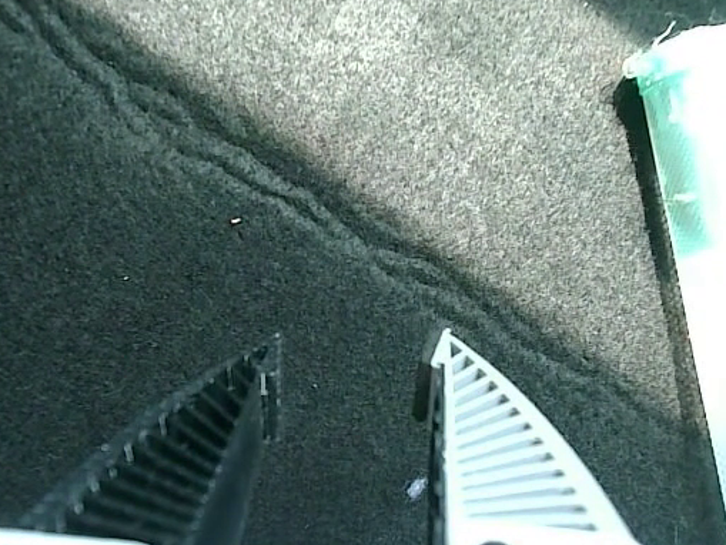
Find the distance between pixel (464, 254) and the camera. Estimated at 198 millimeters.
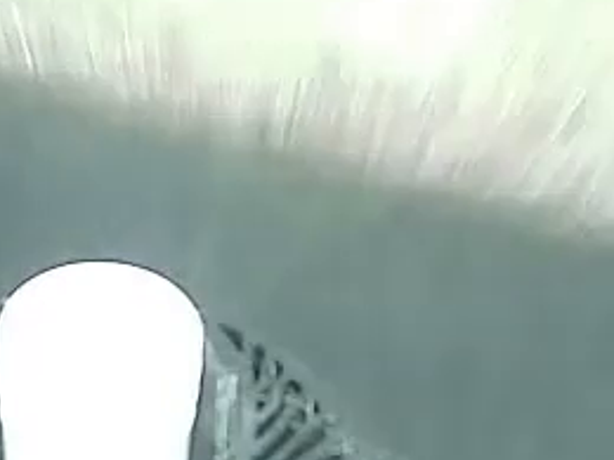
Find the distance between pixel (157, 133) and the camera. Estimated at 239 millimeters.
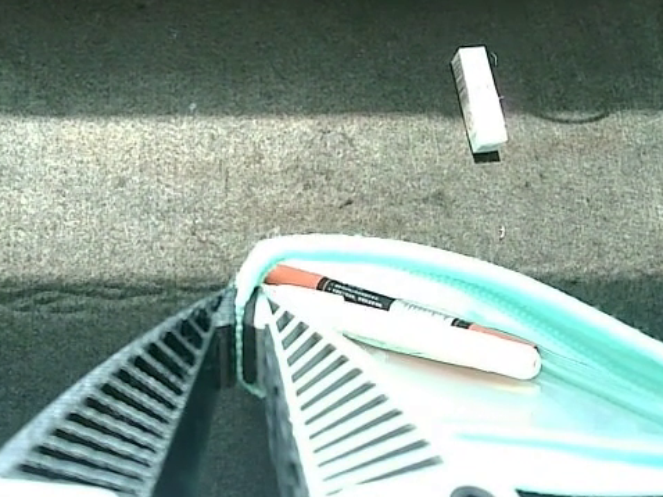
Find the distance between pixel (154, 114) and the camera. Estimated at 328 millimeters.
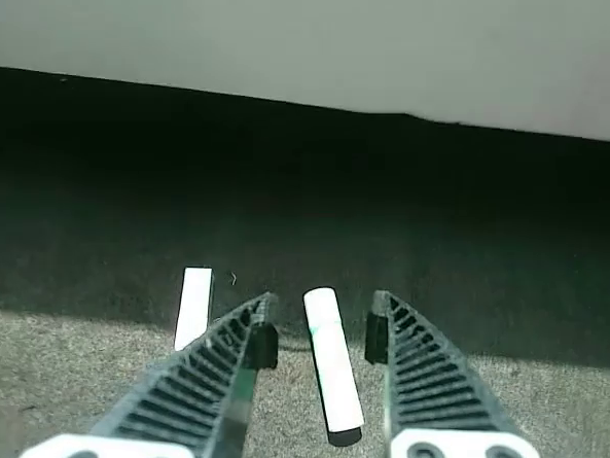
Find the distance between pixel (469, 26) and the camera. Estimated at 284 millimeters.
